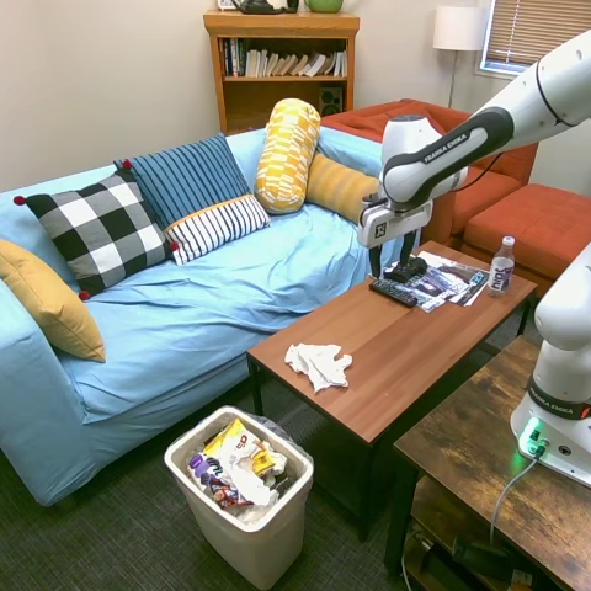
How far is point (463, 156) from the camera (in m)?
0.77
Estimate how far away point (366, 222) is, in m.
0.99
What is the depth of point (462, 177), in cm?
91.8
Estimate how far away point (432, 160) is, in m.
0.80
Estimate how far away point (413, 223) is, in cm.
108.1
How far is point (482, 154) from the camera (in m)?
0.75
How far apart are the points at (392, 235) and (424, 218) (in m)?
0.10
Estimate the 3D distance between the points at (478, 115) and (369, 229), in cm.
32.8
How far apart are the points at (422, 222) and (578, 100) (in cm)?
46.8
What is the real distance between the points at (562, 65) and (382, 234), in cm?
46.3
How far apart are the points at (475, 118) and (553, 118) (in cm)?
10.9
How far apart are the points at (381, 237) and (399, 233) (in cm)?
5.7
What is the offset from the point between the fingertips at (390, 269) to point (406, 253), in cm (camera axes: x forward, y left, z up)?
-0.4, -3.7, 3.7
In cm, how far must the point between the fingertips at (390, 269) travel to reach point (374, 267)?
5.7
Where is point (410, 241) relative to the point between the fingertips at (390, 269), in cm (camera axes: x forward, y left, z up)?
-1.8, -4.3, 6.1
